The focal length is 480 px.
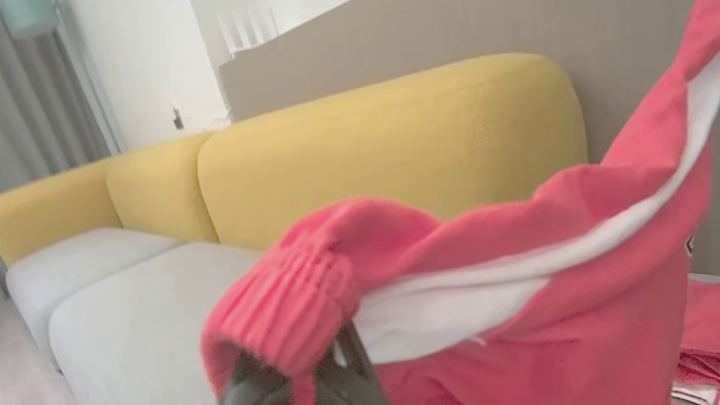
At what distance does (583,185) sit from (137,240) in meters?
1.88

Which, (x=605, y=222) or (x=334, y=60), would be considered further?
(x=334, y=60)

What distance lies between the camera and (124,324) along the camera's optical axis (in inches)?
37.37

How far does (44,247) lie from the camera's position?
2.26 meters

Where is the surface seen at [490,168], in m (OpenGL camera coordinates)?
(0.200, 0.050, -0.787)

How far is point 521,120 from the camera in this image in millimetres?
806

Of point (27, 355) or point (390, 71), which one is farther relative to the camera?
point (27, 355)

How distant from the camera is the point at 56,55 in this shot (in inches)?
119.64

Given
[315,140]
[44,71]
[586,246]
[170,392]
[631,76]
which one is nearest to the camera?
[586,246]

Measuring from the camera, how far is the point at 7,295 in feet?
9.09

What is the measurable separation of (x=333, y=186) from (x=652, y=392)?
0.90 meters

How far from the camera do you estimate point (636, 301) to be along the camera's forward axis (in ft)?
0.53

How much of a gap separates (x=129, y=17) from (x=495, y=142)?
2040 millimetres

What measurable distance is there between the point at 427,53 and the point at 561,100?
1.231 ft

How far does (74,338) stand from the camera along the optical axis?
3.321ft

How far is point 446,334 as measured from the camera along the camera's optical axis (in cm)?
12.3

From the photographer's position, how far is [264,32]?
189.9 centimetres

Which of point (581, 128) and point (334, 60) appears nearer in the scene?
point (581, 128)

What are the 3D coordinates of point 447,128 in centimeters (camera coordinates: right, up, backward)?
(13.6, 11.5, -81.0)

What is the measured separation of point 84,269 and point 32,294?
0.695 feet

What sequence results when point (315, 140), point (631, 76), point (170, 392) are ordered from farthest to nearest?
point (315, 140) → point (631, 76) → point (170, 392)

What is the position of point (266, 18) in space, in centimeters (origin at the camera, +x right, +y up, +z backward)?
(-36.1, 69.9, -190.0)

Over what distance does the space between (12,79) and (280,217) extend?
2664 mm
